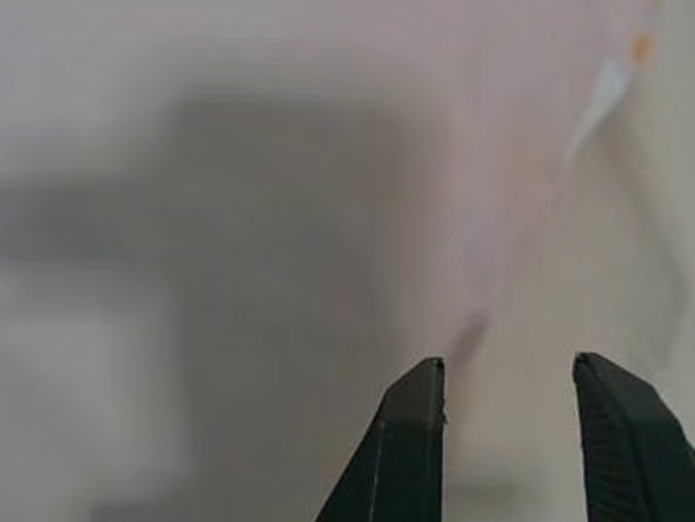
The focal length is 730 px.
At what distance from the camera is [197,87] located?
130mm

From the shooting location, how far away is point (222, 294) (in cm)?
12.9

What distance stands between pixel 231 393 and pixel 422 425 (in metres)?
0.053

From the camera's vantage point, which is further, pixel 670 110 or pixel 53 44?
pixel 670 110

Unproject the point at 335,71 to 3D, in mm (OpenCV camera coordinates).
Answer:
(-2, -35, 135)

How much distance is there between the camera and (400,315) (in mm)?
143

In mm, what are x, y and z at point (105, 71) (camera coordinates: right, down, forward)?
(-40, -32, 129)

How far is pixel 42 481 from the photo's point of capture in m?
0.124

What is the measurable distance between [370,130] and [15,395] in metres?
0.075

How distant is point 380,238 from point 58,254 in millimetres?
55

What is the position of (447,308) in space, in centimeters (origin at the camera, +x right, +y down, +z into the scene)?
(2.1, 1.0, 15.0)

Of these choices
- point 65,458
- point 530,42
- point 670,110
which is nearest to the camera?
point 65,458

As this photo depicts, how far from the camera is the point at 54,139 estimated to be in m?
0.127

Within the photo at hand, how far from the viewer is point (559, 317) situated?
0.733 ft

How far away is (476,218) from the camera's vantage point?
0.151m

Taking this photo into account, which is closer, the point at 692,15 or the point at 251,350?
the point at 251,350

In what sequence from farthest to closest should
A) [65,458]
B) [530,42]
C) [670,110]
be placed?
[670,110]
[530,42]
[65,458]

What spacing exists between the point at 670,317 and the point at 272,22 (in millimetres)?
156

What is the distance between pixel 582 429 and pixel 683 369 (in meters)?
0.130

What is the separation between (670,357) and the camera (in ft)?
0.701

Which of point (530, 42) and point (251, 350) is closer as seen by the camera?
point (251, 350)

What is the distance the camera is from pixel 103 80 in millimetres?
129

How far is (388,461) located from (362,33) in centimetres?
8.5
